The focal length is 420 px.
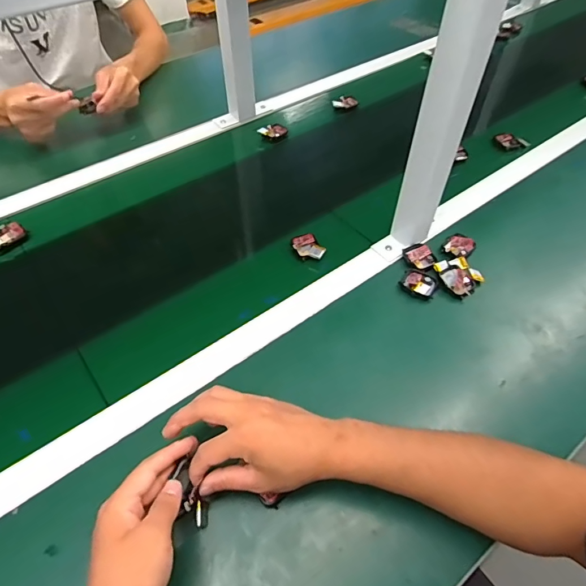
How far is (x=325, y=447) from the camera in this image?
359 mm

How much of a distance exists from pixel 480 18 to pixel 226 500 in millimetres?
505

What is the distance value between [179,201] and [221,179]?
0.464 ft

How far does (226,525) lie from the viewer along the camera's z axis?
392 mm

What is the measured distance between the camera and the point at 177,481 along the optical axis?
1.203ft

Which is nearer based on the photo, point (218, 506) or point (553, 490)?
point (553, 490)

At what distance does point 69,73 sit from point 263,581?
103.4cm

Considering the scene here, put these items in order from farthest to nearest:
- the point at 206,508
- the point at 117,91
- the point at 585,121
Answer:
the point at 585,121
the point at 117,91
the point at 206,508

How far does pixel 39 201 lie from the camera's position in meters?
0.722

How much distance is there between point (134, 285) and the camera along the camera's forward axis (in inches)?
50.05

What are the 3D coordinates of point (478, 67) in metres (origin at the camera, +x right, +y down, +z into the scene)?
(0.186, -0.226, 0.425)

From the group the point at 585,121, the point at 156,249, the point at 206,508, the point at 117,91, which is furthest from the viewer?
the point at 156,249

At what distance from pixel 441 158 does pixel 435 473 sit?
34.2 cm

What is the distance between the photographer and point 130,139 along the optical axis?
0.779 m

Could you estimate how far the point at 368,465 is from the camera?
35.8cm

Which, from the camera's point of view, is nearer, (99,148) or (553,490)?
(553,490)

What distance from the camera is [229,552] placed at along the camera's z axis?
1.246 ft

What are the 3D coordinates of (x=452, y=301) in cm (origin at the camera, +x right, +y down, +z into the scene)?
(20.5, 1.1, 54.5)

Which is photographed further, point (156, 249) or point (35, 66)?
point (156, 249)

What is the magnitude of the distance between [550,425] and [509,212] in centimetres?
32.7

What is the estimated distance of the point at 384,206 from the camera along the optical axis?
25.33 inches

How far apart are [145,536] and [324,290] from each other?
345 mm

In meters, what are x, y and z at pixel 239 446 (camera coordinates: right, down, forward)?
(-0.045, 0.128, 0.355)
